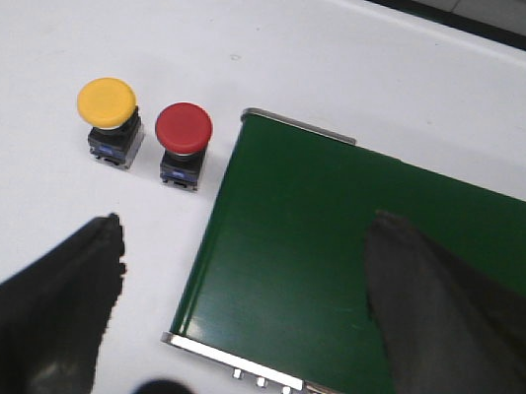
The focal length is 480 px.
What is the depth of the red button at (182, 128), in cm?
31.7
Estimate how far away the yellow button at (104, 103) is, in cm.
32.9
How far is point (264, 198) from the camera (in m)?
0.312
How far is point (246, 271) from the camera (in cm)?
29.0
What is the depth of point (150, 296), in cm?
34.4
